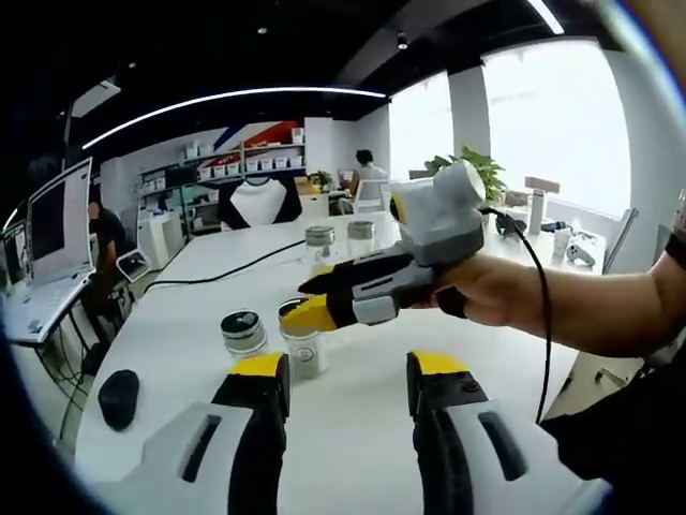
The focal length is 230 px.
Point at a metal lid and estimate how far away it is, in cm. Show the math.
Position in the image: (360, 230)
Edges: (347, 230), (374, 230)
Size in pixels = 374 - 347 = 27 px
Physical size ≈ 5.2 cm
Depth = focal length · physical size / size in pixels = 230 · 5.2 / 27 = 44.3 cm
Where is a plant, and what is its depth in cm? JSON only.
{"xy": [487, 166], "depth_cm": 79.6}
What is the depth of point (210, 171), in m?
4.112
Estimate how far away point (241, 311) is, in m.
0.215
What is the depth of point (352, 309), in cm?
17.3
